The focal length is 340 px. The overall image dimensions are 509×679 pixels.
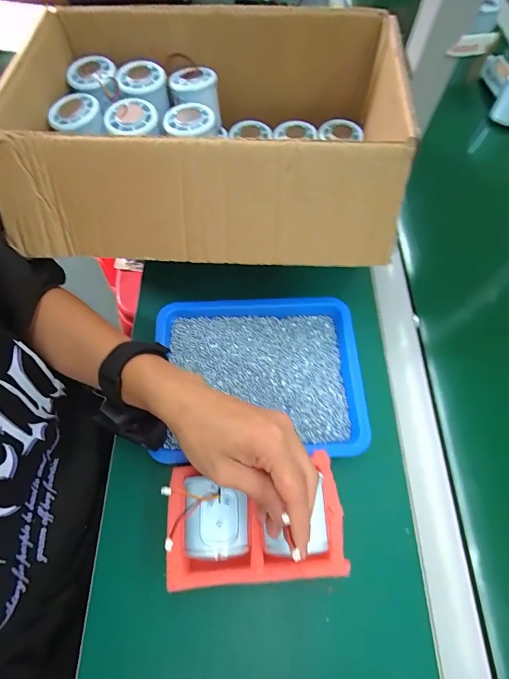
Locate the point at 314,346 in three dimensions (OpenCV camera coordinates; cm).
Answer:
(6.9, 0.9, 39.2)

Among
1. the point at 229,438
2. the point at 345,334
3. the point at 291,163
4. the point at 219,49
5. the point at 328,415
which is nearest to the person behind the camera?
the point at 229,438

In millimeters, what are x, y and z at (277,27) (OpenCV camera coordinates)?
(28, -379, 413)

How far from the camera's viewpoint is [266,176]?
303 mm

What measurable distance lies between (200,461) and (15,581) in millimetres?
169

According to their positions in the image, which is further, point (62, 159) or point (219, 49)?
point (219, 49)

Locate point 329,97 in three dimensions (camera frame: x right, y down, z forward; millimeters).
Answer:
(127, -410, 577)

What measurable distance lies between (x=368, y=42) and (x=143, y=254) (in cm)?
39.4

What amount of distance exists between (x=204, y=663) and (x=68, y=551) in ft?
0.53

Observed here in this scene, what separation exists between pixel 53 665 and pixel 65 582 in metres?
0.11

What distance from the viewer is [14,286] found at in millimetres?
283

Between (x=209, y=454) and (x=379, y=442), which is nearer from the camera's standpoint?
(x=209, y=454)

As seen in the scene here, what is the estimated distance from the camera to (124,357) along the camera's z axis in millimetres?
285

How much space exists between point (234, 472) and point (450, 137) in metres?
0.98

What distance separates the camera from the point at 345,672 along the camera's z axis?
29.5 centimetres

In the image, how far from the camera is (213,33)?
0.49 meters

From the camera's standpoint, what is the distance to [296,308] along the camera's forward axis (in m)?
0.40

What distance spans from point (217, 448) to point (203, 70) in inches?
17.10

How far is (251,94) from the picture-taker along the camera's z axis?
61.8 cm

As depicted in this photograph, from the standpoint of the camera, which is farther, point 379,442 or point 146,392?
point 379,442

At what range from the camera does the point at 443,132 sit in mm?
841

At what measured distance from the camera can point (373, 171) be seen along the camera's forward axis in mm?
292

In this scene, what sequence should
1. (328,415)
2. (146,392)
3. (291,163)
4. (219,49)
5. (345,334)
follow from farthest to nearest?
(219,49), (345,334), (328,415), (291,163), (146,392)
